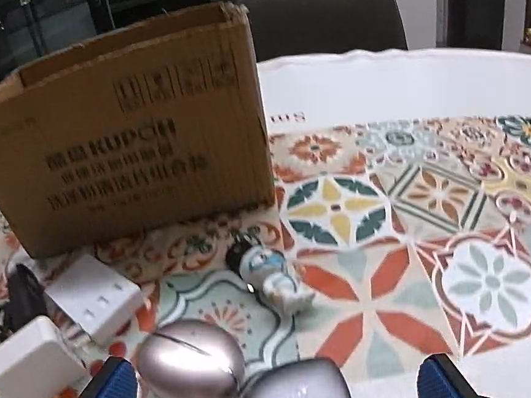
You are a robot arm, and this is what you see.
Tell me if the small blue-and-white figurine @ (261, 265) is wider than 4.6 centimeters. Return a boolean.
false
The patterned cloth @ (459, 234) is how far from the small blue-and-white figurine @ (261, 265)? Roughly is fine.
The direct distance between the small blue-and-white figurine @ (261, 265) and the patterned cloth @ (459, 234) works out to 15 centimeters.
I want to know how far the box @ (134, 129) is from the camera. Roughly is fine.
The box @ (134, 129) appears at a camera distance of 24 centimeters.
